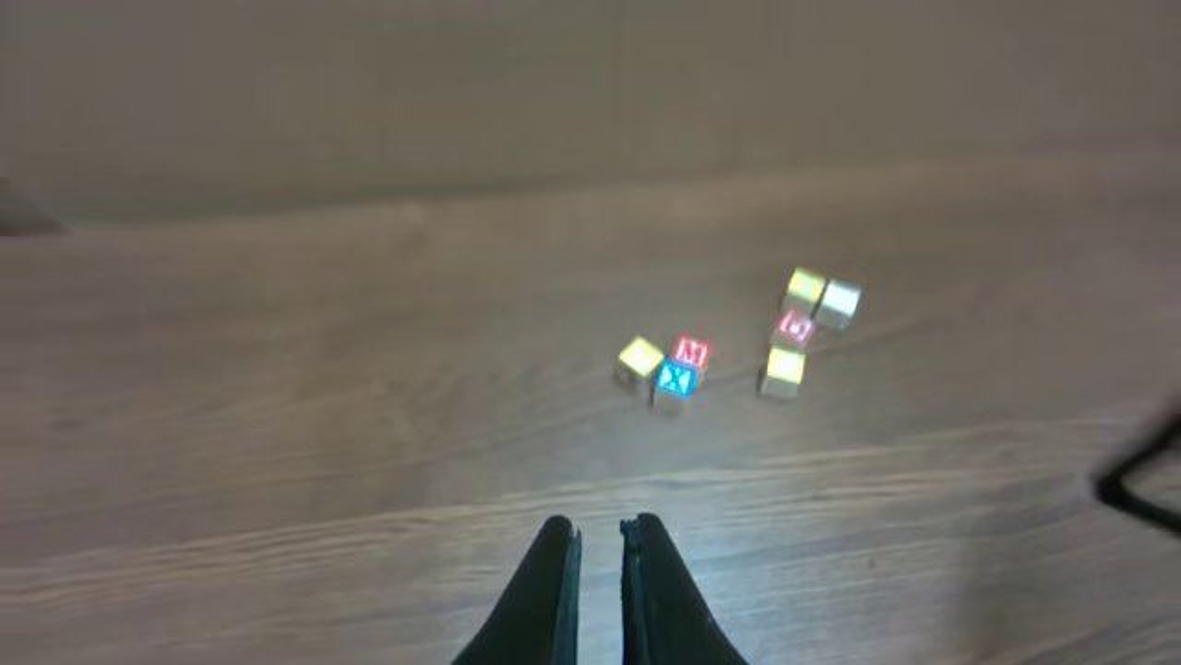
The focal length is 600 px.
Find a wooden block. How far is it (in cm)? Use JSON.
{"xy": [785, 361], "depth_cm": 52.9}
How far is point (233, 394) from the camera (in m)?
0.528
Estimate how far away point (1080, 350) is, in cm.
58.3
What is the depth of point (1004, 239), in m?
0.676
